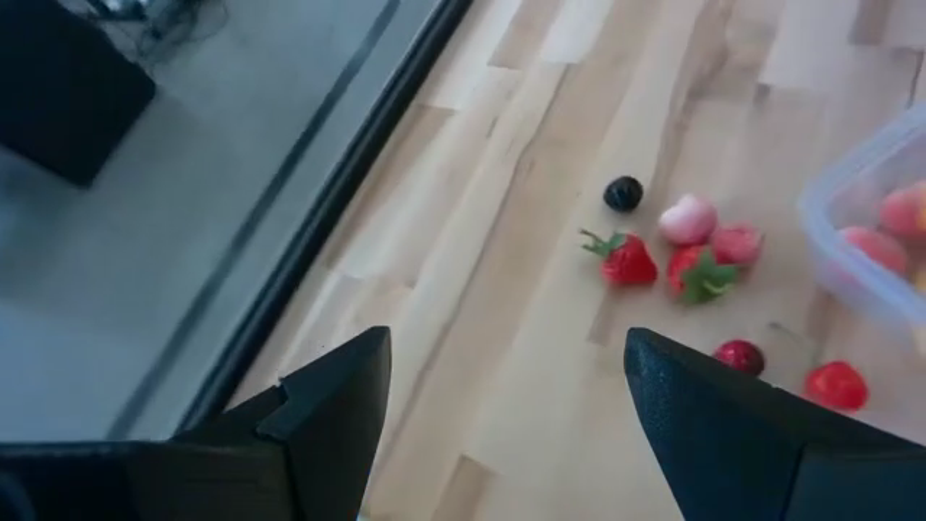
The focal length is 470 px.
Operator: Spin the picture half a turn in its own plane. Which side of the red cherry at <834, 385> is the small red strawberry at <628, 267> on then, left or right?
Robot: Right
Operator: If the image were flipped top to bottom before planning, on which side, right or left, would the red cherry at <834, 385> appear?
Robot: Right
